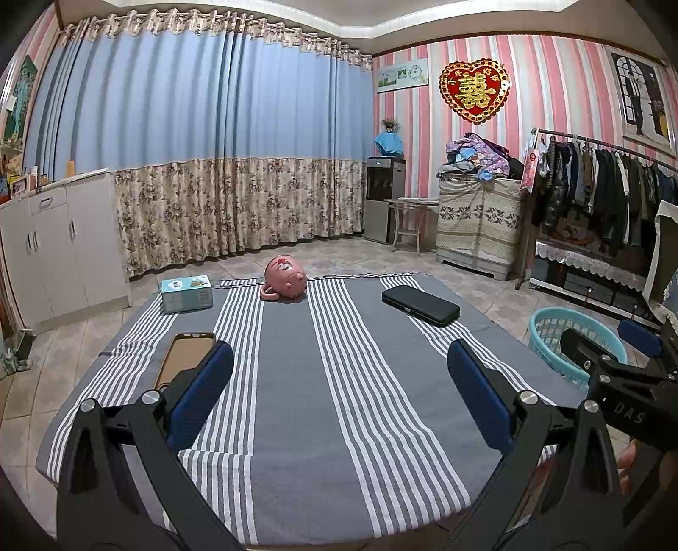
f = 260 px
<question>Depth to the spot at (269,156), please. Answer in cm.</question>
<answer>Somewhere near 243.2 cm.</answer>
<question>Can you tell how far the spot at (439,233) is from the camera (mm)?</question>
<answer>2373 mm.</answer>
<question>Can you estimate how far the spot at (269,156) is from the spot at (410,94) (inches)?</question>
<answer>~74.7 in</answer>
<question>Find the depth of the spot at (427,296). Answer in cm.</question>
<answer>Maybe 52.5 cm.</answer>
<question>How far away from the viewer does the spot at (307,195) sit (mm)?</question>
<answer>Around 2864 mm.</answer>
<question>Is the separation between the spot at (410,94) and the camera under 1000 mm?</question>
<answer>No.</answer>
